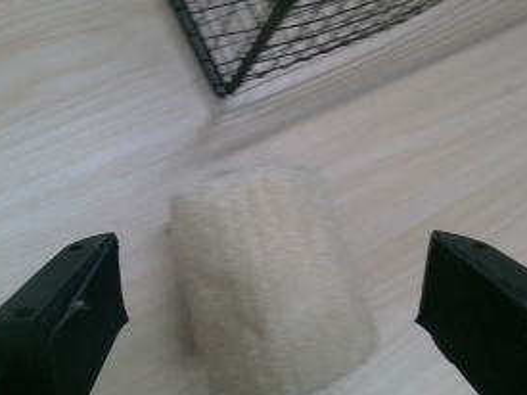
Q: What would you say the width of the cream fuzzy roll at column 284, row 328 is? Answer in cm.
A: Roughly 5.7 cm.
